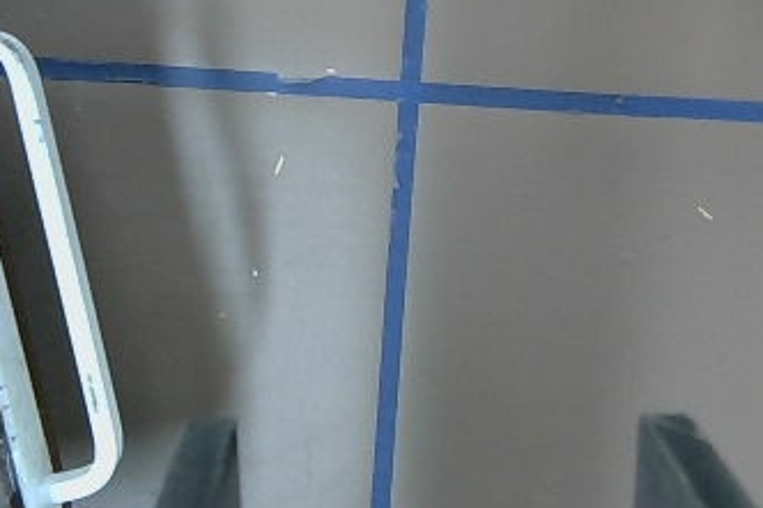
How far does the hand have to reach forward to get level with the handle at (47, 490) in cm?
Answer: 19.0
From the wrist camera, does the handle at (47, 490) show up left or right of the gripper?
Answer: left
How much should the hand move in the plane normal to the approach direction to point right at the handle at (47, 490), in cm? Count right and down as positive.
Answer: (-12.4, 9.8)
